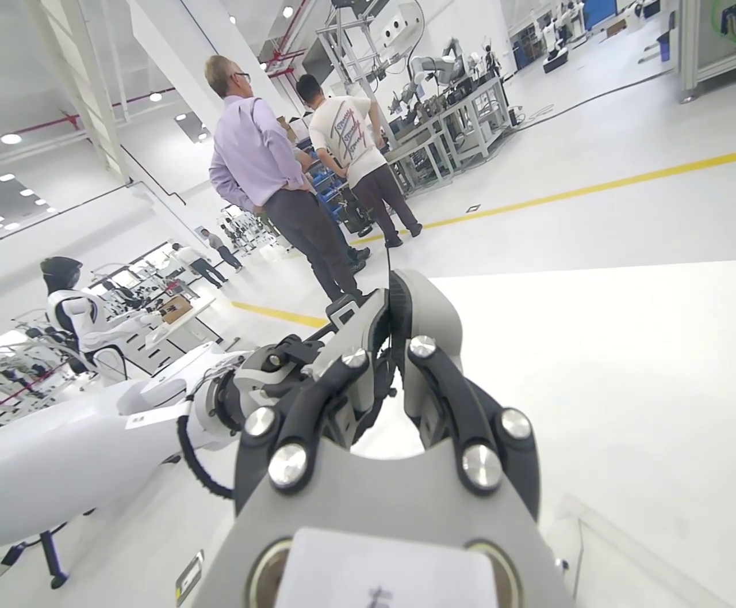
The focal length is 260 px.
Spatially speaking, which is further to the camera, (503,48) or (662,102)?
(503,48)

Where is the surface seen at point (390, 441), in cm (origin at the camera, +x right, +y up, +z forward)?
(0.0, -21.6, 35.0)

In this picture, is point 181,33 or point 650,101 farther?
point 181,33

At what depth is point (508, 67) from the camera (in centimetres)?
535.1

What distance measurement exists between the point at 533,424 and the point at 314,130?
103.48 inches

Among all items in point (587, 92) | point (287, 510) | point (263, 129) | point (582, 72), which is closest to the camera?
point (287, 510)

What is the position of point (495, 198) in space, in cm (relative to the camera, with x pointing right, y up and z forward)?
(103.9, 83.7, 250.4)

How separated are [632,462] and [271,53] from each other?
27.326 ft

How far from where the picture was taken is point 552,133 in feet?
9.84

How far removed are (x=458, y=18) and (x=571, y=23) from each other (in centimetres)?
218.1

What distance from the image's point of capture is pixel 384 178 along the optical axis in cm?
248.9

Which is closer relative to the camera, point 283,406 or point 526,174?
point 283,406

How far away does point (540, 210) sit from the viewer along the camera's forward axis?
6.409 ft

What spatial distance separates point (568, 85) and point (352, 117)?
402.5 centimetres

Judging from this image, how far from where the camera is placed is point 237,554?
48 mm

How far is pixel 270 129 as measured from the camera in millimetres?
1575

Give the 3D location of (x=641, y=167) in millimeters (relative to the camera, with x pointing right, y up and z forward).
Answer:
(1688, 783, 1717)

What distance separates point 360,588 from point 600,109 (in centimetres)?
411.0

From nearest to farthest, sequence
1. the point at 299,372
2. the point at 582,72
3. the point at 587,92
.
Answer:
1. the point at 299,372
2. the point at 587,92
3. the point at 582,72

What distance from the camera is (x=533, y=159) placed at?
2.73 meters

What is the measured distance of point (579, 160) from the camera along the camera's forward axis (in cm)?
222.0

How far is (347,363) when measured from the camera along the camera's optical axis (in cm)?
8.3

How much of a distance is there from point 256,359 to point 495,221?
2304mm
